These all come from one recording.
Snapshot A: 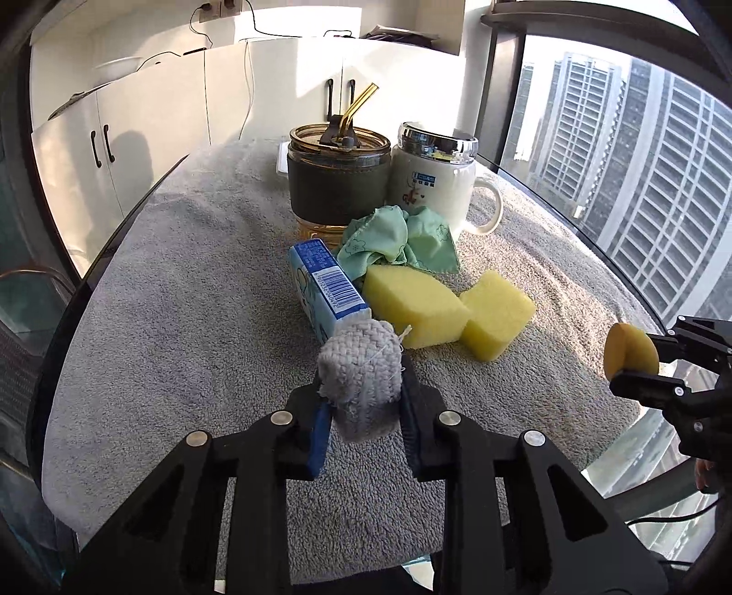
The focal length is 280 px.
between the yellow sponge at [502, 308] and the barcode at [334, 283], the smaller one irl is the barcode.
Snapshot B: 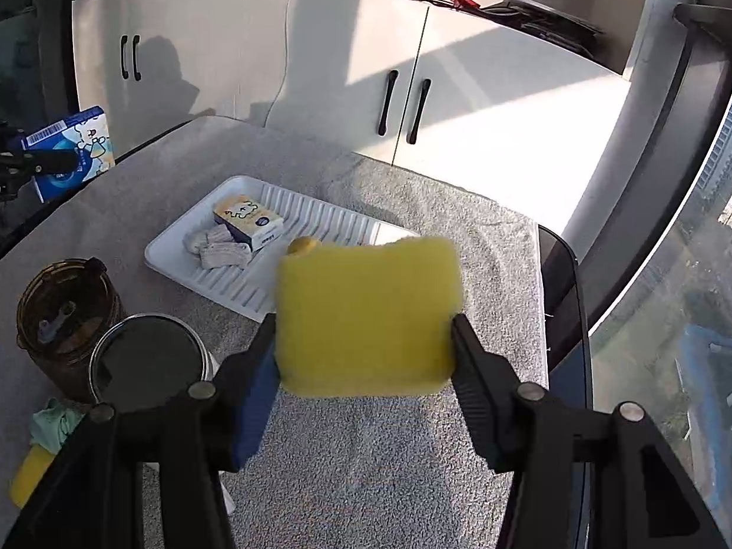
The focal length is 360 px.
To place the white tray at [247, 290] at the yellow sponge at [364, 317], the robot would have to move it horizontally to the right in the image.
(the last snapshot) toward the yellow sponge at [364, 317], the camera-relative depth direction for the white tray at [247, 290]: closer
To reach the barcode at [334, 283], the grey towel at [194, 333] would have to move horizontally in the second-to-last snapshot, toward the right.
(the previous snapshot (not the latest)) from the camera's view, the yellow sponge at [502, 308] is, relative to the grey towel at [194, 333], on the right.
